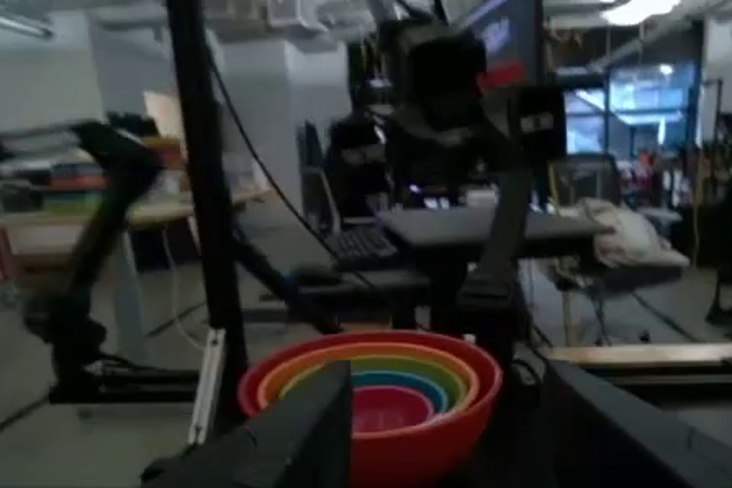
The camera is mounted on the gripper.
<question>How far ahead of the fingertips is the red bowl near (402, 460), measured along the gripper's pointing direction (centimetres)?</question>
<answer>25.0</answer>
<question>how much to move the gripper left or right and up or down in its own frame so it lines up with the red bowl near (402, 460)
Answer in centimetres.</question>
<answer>left by 0.4, then down by 21.7</answer>
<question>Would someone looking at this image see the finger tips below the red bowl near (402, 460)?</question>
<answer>no</answer>
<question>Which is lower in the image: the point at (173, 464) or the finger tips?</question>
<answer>the point at (173, 464)</answer>
